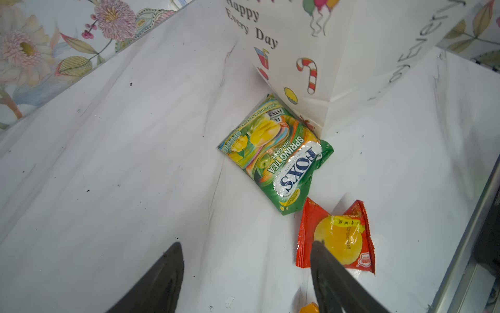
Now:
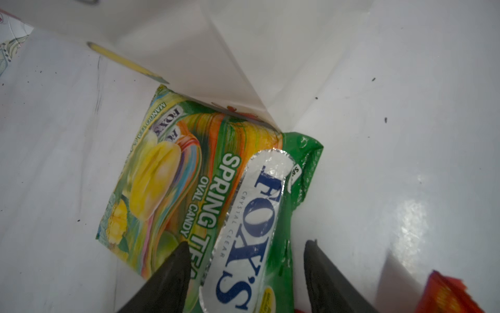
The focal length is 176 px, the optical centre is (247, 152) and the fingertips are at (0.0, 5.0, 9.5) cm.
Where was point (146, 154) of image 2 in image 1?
[263, 122]
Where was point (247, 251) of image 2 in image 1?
[295, 172]
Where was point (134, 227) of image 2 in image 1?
[250, 148]
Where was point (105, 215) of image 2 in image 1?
[231, 138]
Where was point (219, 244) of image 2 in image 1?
[285, 167]
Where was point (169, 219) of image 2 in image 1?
[269, 150]
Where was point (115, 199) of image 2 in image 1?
[241, 134]
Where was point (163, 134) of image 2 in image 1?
[273, 117]
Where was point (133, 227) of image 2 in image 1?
[250, 147]
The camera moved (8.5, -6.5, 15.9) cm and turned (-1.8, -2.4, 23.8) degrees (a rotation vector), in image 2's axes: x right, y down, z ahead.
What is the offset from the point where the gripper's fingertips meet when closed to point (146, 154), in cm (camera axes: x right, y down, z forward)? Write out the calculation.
Same point in image 1: (263, 122)
Lens distortion: small
With the camera's turn undone = (263, 122) rotated by (1.8, 2.4, -23.8) degrees = (256, 111)
Disparity in x = 256 - 146 = 110 px
Pixels from centre = 256 - 247 = 9 px
Depth = (focal length · move right - pixels from centre · move ahead) / disparity = (176 · 8.5 - 9 · 15.9) / 110 = (1496 - 143.1) / 110 = 1352.9 / 110 = 12.3 cm
Right of the camera = (x - centre x) · depth / focal length = (146 - 247) · 12.3 / 176 = -7.1 cm
Down from the camera = (y - centre y) · depth / focal length = (154 - 152) · 12.3 / 176 = 0.1 cm
Offset = (right, down, depth) - fingertips = (-7.1, 0.1, 12.3) - (0.0, 5.0, 9.5) = (-7.1, -4.9, 2.8) cm
Between the fingers? no
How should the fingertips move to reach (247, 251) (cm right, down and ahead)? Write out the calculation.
Same point in image 1: (295, 172)
Lens distortion: small
With the camera's turn undone = (295, 172) rotated by (1.8, 2.4, -23.8) degrees = (306, 144)
Disparity in y = 144 - 251 = -107 px
Pixels from centre = 144 - 152 = -8 px
Depth = (focal length · move down - pixels from centre · move ahead) / disparity = (176 · (-6.5) - (-8) · 15.9) / (-107) = (-1144 - (-127.2)) / (-107) = -1016.8 / (-107) = 9.5 cm
Right of the camera ≈ 0.0 cm
Down from the camera ≈ 4.9 cm
Offset = (right, down, depth) - fingertips = (0.0, 4.9, 9.5) - (0.0, 5.0, 9.5) = (0.0, -0.1, 0.0) cm
Between the fingers? yes
